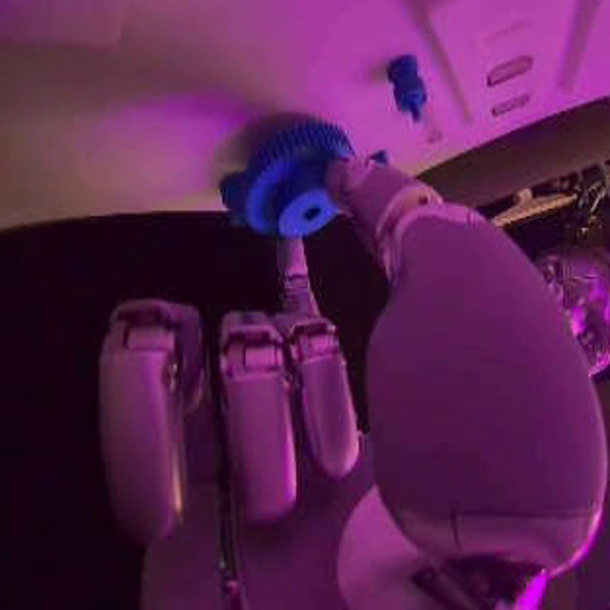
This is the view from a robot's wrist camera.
**Which one is more distant from the lens: the gear at (289, 176) or the point at (408, 82)?**
The gear

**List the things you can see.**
There is a robotic hand, a blue gear, a small blue part, a pale surface with slots and some blurry shiny items at the right edge.

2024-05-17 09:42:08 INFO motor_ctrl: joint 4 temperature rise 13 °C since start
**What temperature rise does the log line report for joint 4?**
13 °C

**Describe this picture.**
Under purple-pink light, a jointed robotic hand holds a blue toothed wheel between its fingertips near a pale surface.

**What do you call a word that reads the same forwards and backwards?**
It is called a palindrome.

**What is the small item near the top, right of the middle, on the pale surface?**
It is a small blue part with a narrow tip, resembling a peg.

